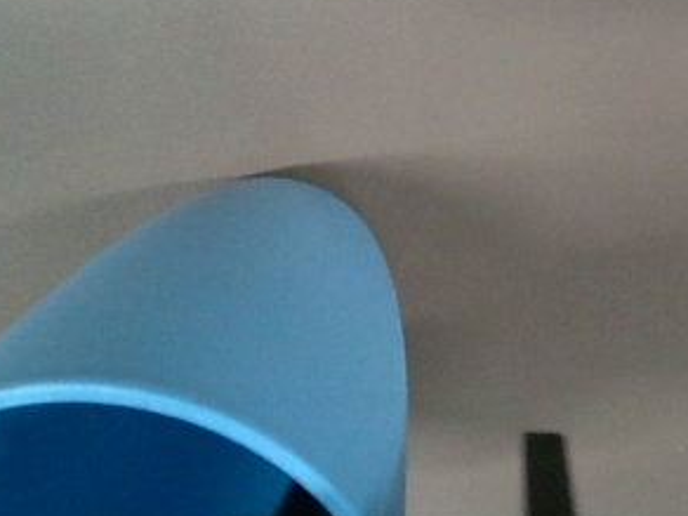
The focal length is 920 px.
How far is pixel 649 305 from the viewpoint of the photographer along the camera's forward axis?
22.2 centimetres

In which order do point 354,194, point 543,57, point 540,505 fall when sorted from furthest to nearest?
point 354,194 → point 543,57 → point 540,505

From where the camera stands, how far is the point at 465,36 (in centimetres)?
19.9

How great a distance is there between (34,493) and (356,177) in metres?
0.092

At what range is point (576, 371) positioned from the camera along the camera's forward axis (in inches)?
9.20

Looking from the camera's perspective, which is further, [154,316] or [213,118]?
[213,118]

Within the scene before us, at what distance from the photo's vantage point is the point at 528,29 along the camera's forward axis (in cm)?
19.6

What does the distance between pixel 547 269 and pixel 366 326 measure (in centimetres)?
6.9

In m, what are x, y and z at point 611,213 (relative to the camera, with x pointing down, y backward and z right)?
(-0.010, -0.212, 0.064)

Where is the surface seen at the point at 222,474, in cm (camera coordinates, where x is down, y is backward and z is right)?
(4.7, -21.5, -2.6)

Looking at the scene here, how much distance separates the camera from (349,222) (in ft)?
0.690

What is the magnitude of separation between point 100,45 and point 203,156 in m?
0.033

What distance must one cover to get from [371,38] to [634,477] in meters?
0.139

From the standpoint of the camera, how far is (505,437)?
9.68 inches

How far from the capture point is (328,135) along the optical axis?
0.214m

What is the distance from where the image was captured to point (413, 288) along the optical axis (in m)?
0.229

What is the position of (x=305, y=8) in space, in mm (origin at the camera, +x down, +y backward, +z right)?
(-55, -201, -8)

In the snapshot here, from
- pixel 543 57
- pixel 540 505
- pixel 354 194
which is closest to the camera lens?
pixel 540 505

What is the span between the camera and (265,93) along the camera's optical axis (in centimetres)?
21.2

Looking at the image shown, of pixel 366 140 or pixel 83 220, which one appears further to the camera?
pixel 83 220

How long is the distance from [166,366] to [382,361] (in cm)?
5.1

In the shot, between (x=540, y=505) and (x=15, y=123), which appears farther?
(x=15, y=123)

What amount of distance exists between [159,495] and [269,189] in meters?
0.068
